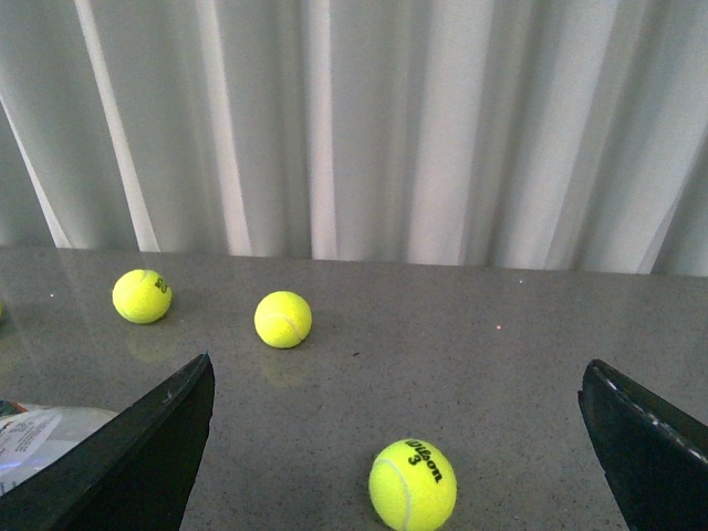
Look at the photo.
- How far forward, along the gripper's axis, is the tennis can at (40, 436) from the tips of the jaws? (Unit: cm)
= 14.2
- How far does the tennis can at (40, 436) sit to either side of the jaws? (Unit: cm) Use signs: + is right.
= -24.2
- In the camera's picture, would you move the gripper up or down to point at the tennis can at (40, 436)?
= down
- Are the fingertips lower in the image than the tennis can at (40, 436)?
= no
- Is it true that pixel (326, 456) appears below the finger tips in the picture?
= yes
